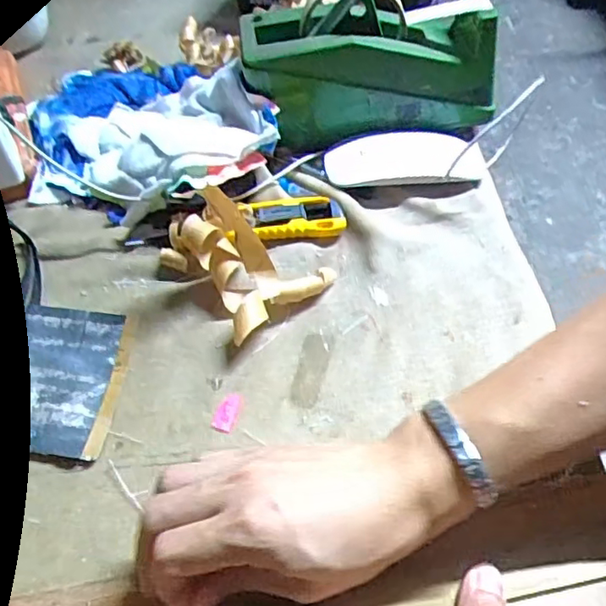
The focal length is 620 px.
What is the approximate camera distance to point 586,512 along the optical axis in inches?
12.97

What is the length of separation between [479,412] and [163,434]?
19.4cm

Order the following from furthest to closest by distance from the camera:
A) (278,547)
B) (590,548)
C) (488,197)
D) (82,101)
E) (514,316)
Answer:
(82,101) > (488,197) > (514,316) > (590,548) > (278,547)

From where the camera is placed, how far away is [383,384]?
0.394 metres

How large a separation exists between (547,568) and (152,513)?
0.197 meters

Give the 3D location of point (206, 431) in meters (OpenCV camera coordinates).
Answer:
(-0.060, 0.079, 0.385)

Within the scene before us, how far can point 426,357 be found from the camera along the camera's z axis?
15.88 inches

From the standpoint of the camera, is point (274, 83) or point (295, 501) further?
point (274, 83)

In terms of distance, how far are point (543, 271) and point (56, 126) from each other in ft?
3.925

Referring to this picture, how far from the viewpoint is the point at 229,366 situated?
1.342 feet

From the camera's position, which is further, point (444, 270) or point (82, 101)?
point (82, 101)

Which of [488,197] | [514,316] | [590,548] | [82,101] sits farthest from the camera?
[82,101]

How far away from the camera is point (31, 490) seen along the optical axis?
36.6cm

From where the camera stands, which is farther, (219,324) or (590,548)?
(219,324)

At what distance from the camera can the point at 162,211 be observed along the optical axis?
0.476 m

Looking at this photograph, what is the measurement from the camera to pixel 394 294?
0.431 meters

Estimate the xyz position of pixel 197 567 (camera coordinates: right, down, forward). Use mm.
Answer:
(-46, 117, 275)

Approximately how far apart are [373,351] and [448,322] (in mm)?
56

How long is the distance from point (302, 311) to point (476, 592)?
20.3 cm

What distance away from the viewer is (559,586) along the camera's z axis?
12.16 inches

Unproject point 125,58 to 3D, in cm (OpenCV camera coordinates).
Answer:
(-17.7, -24.4, 62.4)

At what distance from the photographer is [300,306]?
1.407 ft
